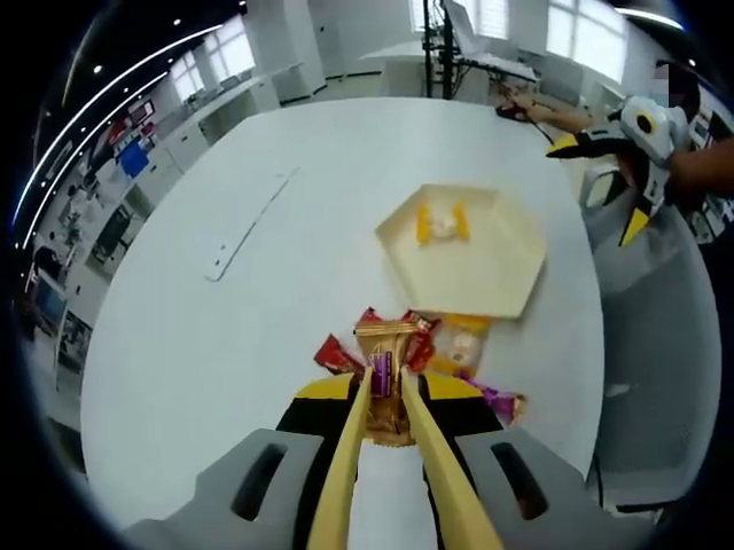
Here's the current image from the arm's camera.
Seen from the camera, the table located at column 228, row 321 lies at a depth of 291 millimeters.
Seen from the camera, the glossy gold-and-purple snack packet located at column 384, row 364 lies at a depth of 129 millimeters.
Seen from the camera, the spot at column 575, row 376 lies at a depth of 201 millimeters.
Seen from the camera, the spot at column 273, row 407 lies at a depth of 226 millimeters.
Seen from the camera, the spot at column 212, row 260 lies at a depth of 357 millimeters.
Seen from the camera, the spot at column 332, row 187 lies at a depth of 412 millimeters.
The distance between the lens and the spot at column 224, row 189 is 482 millimeters.
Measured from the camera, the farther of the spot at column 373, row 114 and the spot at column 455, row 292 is the spot at column 373, row 114.
